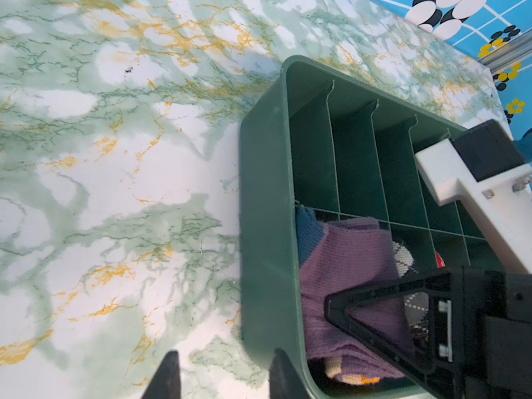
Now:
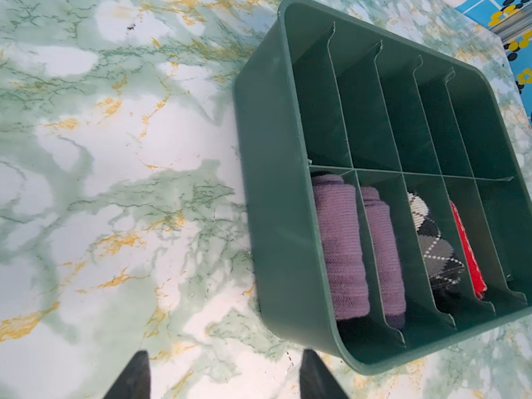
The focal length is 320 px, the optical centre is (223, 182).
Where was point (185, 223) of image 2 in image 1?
[173, 255]
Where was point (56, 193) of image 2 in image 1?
[54, 226]
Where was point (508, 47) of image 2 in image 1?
[497, 78]
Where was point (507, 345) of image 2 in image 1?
hidden
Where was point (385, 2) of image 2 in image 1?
[373, 38]
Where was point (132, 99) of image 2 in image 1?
[127, 137]
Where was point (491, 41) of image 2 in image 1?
[480, 72]
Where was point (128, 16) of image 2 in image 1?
[126, 60]
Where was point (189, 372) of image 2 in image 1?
hidden
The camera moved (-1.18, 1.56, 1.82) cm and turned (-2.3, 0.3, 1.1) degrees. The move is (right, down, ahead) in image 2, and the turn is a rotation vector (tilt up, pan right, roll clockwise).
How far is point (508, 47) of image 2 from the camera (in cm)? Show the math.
Match in image 1: (497, 78)
Lens distortion: small, but non-square pixels can throw off triangulation
Depth ≈ 72.1 cm
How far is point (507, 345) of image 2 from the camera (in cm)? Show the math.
Match in image 1: hidden, so can't triangulate
Depth ≈ 38.9 cm
